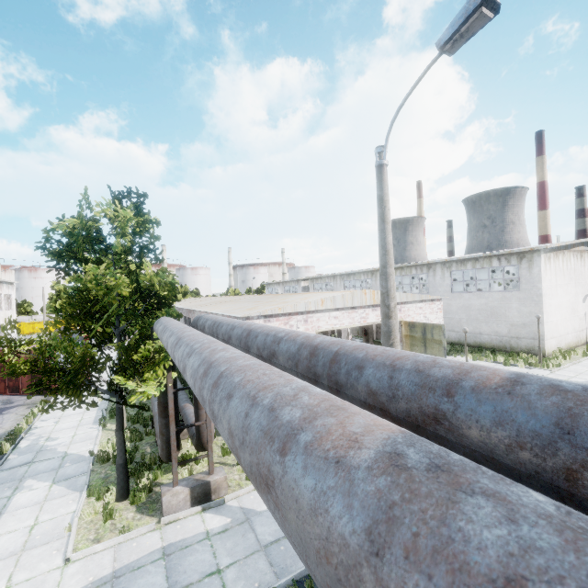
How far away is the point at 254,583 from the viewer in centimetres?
598

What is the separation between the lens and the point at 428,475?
0.78m

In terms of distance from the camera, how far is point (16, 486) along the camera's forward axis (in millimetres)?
9672

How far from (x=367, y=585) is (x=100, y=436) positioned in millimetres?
15867

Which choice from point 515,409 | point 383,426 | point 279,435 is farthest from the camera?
point 515,409

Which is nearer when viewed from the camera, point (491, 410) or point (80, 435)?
point (491, 410)

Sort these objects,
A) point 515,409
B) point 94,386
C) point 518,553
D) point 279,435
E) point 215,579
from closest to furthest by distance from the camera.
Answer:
point 518,553, point 279,435, point 515,409, point 215,579, point 94,386

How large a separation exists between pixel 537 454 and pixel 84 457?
1464cm

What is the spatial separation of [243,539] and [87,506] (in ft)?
16.4

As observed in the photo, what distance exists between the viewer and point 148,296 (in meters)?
8.33

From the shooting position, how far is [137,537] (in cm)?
730

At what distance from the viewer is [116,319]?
900cm

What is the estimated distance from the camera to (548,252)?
72.2ft

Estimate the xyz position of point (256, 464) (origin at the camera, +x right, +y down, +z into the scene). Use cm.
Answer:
(-16, 74, 127)

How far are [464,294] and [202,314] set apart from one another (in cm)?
2557

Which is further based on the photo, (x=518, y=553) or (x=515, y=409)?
(x=515, y=409)

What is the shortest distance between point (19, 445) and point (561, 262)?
116ft

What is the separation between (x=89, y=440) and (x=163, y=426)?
6.83 metres

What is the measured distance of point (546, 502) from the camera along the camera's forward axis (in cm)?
67

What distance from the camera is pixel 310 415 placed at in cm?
121

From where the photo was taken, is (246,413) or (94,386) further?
(94,386)

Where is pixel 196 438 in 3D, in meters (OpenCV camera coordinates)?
(-3.07, 4.54, 9.22)

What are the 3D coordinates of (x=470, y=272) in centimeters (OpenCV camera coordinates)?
(2525, -308, 4197)
